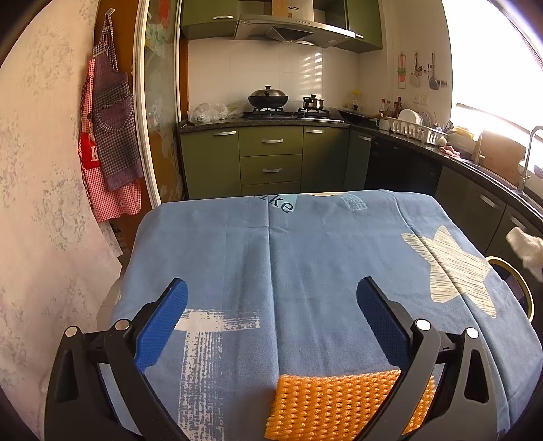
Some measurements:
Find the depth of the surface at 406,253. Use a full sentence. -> Seen from the camera, the surface at 406,253 lies at a depth of 10.7in.
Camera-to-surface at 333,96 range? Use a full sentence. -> The distance between the lens and the surface at 333,96 is 68.8in.
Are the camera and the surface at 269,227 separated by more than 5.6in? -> yes
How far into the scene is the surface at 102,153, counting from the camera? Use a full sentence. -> In camera coordinates, the surface at 102,153 has a depth of 25.3in.
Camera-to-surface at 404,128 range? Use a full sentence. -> The camera's distance to the surface at 404,128 comes out to 44.7in.
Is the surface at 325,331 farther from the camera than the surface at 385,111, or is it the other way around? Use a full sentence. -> Depth comparison of the surface at 325,331 and the surface at 385,111: the farther is the surface at 385,111.
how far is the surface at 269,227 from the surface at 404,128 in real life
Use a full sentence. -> Measured in 3D, the distance from the surface at 404,128 to the surface at 269,227 is 56.3in.
